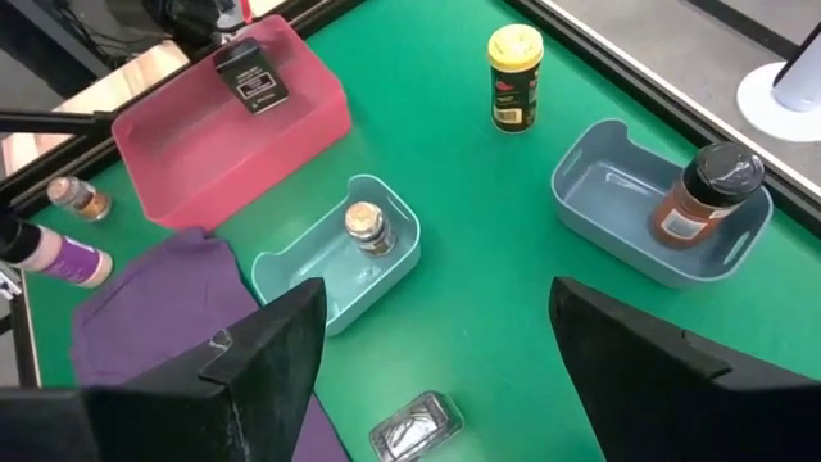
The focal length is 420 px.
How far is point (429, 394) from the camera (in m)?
0.300
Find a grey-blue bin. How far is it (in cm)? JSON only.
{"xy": [613, 179], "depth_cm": 41.5}
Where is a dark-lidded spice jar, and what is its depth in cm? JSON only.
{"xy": [722, 177], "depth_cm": 29.1}
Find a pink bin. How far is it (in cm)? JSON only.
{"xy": [209, 153], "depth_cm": 54.9}
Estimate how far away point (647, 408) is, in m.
0.074
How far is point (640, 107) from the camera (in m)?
0.446
